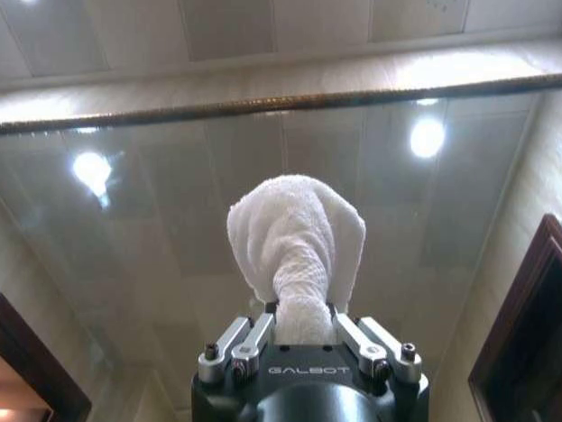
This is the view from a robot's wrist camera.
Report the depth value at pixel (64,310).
about 1.658 m
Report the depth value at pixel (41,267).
about 1.529 m
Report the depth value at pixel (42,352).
about 1.532 m
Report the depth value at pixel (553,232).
about 0.917 m
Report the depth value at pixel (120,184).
about 1.230 m
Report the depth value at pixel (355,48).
about 0.885 m
